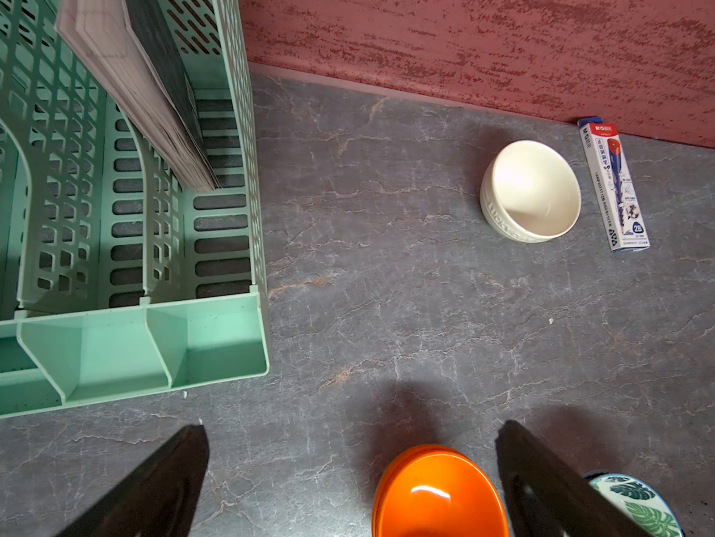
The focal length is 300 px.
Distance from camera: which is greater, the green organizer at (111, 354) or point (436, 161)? Point (436, 161).
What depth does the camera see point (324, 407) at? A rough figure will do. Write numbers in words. Thirty-two centimetres.
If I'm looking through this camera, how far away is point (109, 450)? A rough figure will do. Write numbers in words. Twenty-seven centimetres.
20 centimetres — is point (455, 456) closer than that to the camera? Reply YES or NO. NO.
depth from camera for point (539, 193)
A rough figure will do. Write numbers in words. Thirty-nine centimetres.
